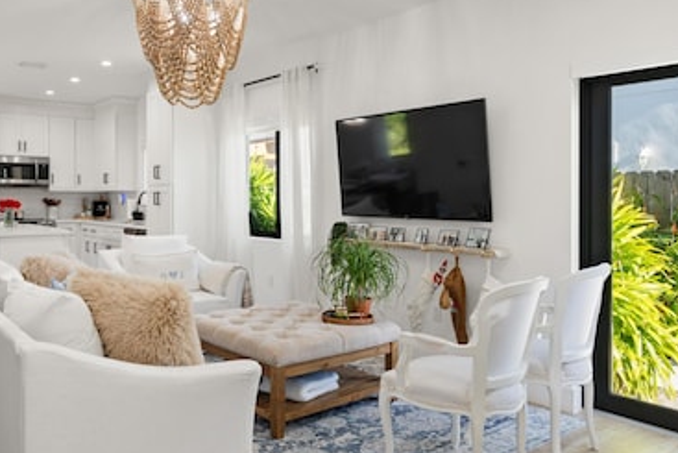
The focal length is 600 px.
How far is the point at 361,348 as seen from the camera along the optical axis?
3.46 meters

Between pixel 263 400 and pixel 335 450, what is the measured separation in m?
0.54

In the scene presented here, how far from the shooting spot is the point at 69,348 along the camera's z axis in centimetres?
202

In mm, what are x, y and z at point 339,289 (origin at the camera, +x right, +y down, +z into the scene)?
(-14, 380, 3721)

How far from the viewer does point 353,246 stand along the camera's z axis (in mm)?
3628

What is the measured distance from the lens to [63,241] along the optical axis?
556 cm

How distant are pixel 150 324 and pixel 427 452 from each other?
167cm

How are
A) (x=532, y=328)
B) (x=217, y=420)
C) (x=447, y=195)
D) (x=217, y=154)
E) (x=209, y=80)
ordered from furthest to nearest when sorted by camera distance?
(x=217, y=154) > (x=447, y=195) > (x=209, y=80) > (x=532, y=328) > (x=217, y=420)

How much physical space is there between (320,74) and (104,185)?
4603 millimetres

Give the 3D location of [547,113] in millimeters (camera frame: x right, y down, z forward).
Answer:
(1272, -704, 3933)

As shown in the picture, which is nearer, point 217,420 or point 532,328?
point 217,420

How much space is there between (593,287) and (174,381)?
7.08 feet

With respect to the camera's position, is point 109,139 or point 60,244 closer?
point 60,244

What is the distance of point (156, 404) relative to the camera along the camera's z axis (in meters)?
2.02

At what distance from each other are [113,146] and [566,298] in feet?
22.7

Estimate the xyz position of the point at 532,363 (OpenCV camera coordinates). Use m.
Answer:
(0.93, 0.67, 3.15)

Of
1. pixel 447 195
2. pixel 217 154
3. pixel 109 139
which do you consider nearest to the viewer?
pixel 447 195

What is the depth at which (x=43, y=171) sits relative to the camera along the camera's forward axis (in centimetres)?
816

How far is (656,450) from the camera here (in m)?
3.36

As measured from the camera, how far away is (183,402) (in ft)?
6.85

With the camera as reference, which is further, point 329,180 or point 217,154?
point 217,154

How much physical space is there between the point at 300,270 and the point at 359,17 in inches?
88.4

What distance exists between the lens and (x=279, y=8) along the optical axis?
179 inches
